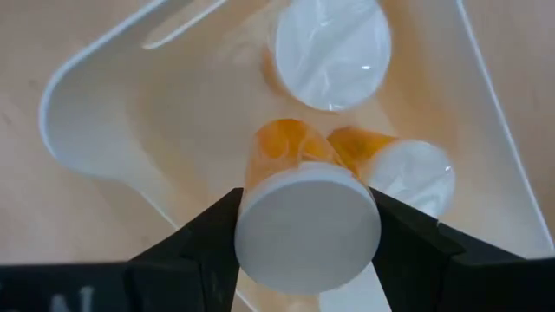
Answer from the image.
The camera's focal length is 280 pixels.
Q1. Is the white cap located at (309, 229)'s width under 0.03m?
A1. no

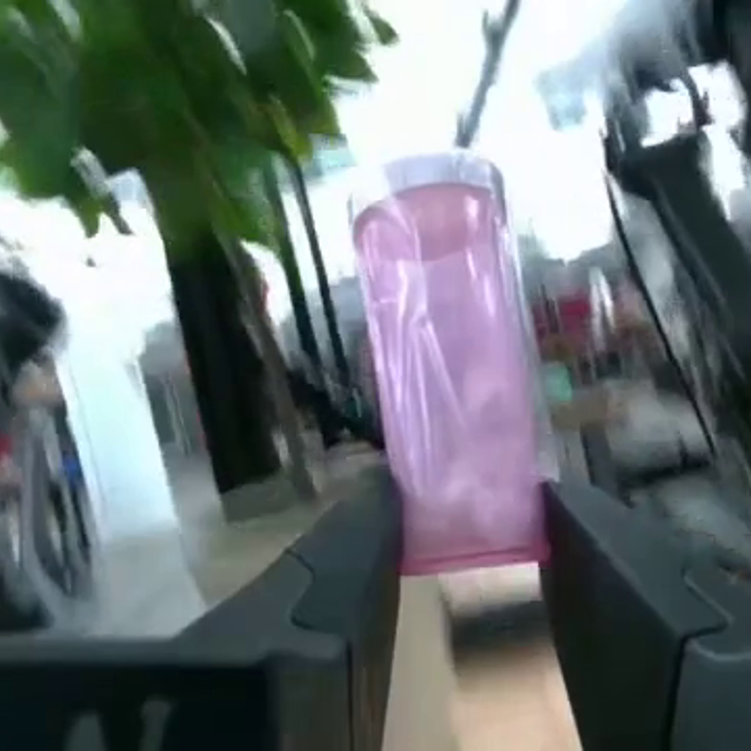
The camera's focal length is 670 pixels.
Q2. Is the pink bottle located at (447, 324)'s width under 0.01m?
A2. no

